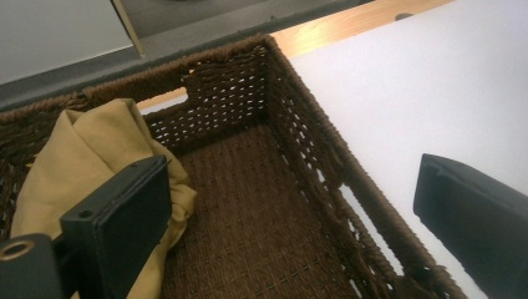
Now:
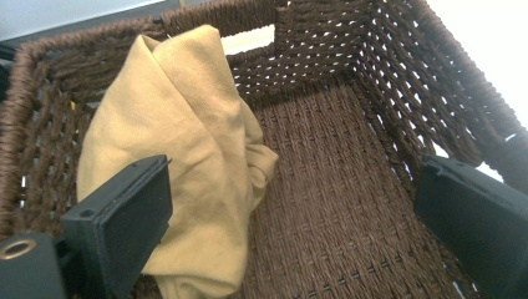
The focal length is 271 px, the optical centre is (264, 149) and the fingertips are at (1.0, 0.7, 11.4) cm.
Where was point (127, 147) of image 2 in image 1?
[51, 202]
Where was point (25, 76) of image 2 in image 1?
out of view
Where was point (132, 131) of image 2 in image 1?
[55, 188]
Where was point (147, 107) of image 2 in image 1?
[68, 168]
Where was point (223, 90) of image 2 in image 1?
[135, 147]
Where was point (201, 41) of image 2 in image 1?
[111, 113]
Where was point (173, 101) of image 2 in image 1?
[90, 161]
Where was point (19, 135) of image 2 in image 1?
out of view
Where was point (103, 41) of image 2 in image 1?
[35, 115]
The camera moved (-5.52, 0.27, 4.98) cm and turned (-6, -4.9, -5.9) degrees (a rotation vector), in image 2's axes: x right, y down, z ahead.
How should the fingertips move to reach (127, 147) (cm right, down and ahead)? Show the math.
Same point in image 1: (51, 202)
Lens distortion: small
Without the rotation = (51, 202) rotated by (6, 4.9, 5.9) degrees = (86, 151)
Disparity in x = 86 − 127 = -41 px
Pixels from centre = 86 − 264 = -178 px
Depth = (focal length × move right − pixels from centre × move ahead) / disparity = (271 × (-5.52) − (-178) × 4.98) / (-41) = (-1495.92 − (-886.44)) / (-41) = -609.48 / (-41) = 14.9 cm
Right of the camera = (x − centre x) × depth / focal length = (127 − 264) × 14.9 / 271 = -7.5 cm
Down from the camera = (y − centre y) × depth / focal length = (147 − 149) × 14.9 / 271 = -0.1 cm
From the fingertips = (right, down, depth) − fingertips = (-7.5, -0.1, 14.9) − (1.0, 0.7, 11.4) = (-8.5, -0.8, 3.5) cm
If I closed now, would that point be between the fingertips? no
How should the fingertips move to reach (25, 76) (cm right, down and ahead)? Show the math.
Same point in image 1: out of view, so can't triangulate
Depth by eye ≈ 15.7 cm
Right of the camera ≈ -14.0 cm
Down from the camera ≈ -4.3 cm
From the fingertips = (right, down, depth) − fingertips = (-14.0, -4.3, 15.7) − (1.0, 0.7, 11.4) = (-15.0, -5.0, 4.3) cm
If I closed now, would that point be between the fingertips? no
